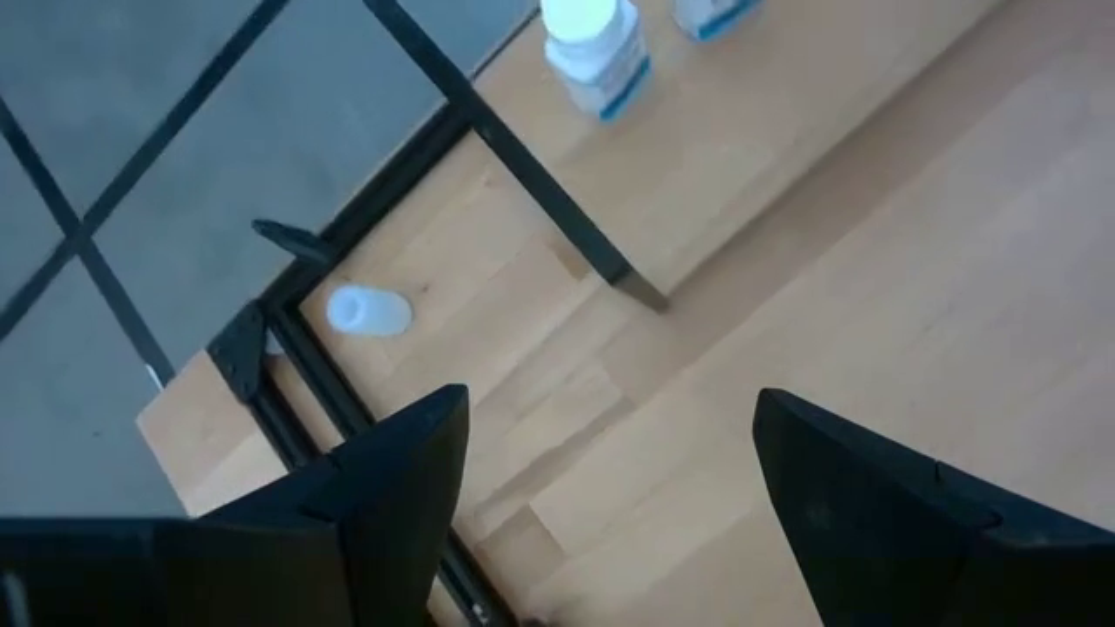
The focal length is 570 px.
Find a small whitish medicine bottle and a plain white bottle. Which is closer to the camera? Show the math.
Small whitish medicine bottle: pixel (598, 58), depth ≈ 29.4 cm
Plain white bottle: pixel (366, 310), depth ≈ 38.8 cm
Compare the depths: 29.4 < 38.8
Closer to the camera: small whitish medicine bottle
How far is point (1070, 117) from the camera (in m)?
0.328
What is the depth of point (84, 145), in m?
1.788
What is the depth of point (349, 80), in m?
1.502
